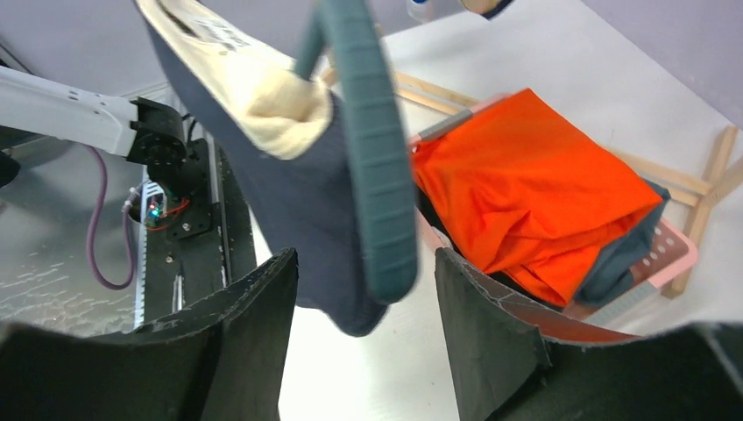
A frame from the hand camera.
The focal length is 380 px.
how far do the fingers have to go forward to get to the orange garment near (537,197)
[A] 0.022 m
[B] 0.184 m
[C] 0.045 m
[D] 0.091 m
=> B
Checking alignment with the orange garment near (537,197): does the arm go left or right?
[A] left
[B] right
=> B
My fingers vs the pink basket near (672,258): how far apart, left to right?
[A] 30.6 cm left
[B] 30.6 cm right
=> B
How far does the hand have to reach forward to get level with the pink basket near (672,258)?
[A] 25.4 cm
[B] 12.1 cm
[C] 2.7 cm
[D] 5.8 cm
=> B
